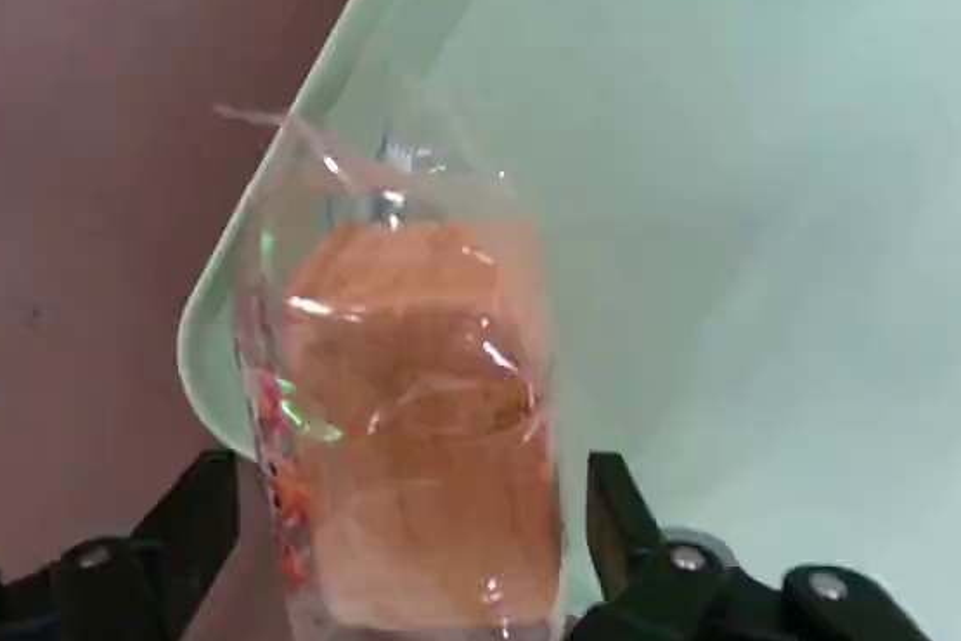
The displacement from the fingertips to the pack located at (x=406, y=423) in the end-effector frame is 0.0 cm left, 2.0 cm up and 2.2 cm back.
